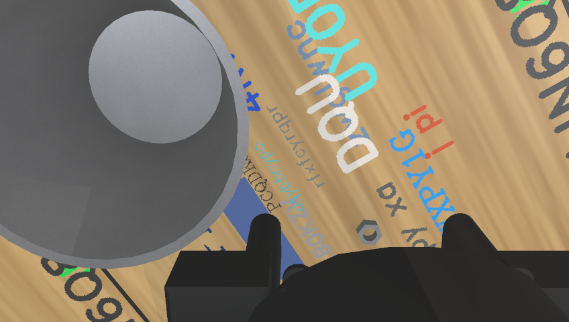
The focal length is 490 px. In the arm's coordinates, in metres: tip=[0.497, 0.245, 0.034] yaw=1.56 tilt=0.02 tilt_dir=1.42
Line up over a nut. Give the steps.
Nut: at (368, 238)
Spot straight below the gripper: (332, 149)
Gap right in the picture ≈ 0.016 m
Gap up in the picture ≈ -0.042 m
Picture right, in the arm's axes = (cos(yaw), sin(yaw)) = (cos(1.56), sin(1.56)) = (0.011, 1.000)
Picture up, in the arm's axes = (-sin(yaw), cos(yaw)) = (-1.000, 0.011)
Move = gap right × picture right + gap up × picture up = 0.016 × (0.011, 1.000) + (-0.042) × (-1.000, 0.011) = (0.042, 0.016) m
Target = tip + move = (0.497, 0.245) + (0.042, 0.016) = (0.539, 0.261) m
Distance to move = √(0.042² + 0.016²) = 0.045 m
Lined up to begin with (within 0.02 m)? 0.045 ≥ 0.02, so no
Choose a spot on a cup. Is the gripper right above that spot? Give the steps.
Cup: at (115, 129)
Spot straight below the gripper: (332, 149)
Gap right in the picture ≈ -0.089 m
Gap up in the picture ≈ 0.010 m
Picture right, in the arm's axes = (cos(yaw), sin(yaw)) = (cos(1.56), sin(1.56)) = (0.011, 1.000)
Picture up, in the arm's axes = (-sin(yaw), cos(yaw)) = (-1.000, 0.011)
Move = gap right × picture right + gap up × picture up = -0.089 × (0.011, 1.000) + 0.010 × (-1.000, 0.011) = (-0.011, -0.089) m
Target = tip + move = (0.497, 0.245) + (-0.011, -0.089) = (0.486, 0.156) m
Distance to move = √((-0.011)² + (-0.089)²) = 0.090 m
Lined up (within 0.02 m)? 0.090 ≥ 0.02, so no
